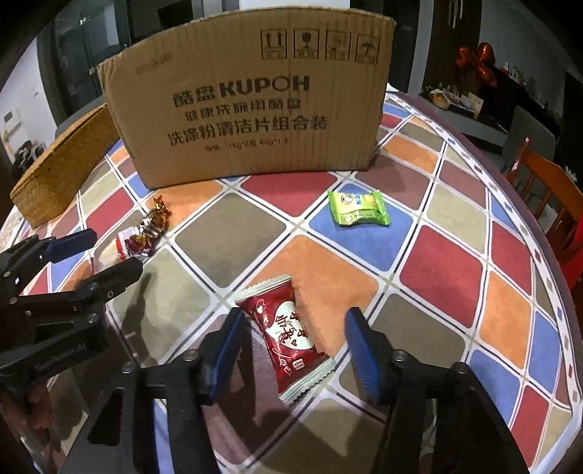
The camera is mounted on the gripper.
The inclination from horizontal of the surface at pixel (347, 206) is 16 deg.
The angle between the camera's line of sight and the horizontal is 52 deg.
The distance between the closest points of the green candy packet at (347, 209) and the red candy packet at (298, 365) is 2.3 inches.
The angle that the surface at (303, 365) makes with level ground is 30 deg.
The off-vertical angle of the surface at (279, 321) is 87 deg.
